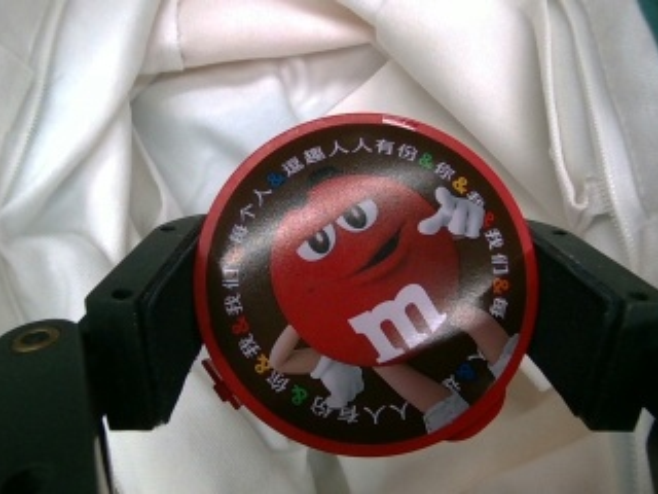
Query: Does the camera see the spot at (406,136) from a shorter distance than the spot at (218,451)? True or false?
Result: true
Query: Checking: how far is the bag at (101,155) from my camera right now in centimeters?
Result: The camera is 17.5 centimetres from the bag at (101,155).
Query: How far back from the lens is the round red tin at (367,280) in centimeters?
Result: Its depth is about 7.5 centimetres.
